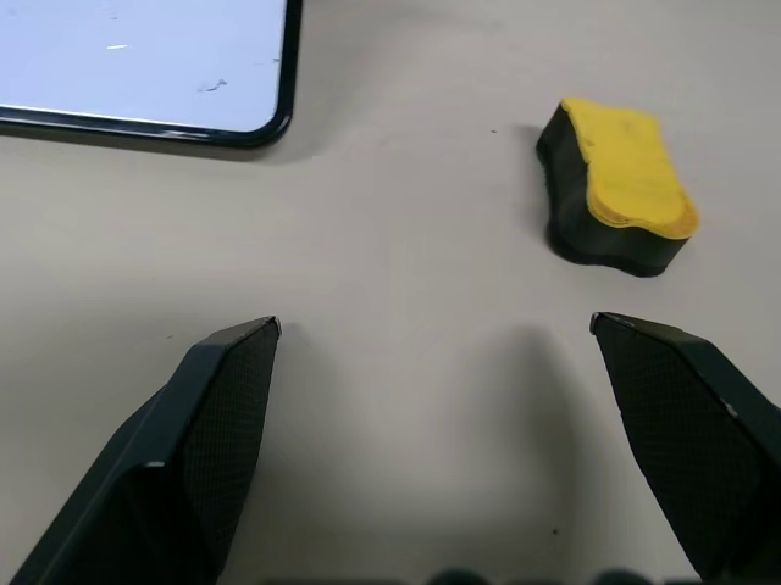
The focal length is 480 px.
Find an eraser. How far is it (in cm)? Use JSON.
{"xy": [616, 183], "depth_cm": 13.0}
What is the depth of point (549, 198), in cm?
15.1
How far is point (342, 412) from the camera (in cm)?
10.1
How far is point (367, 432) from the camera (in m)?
0.100
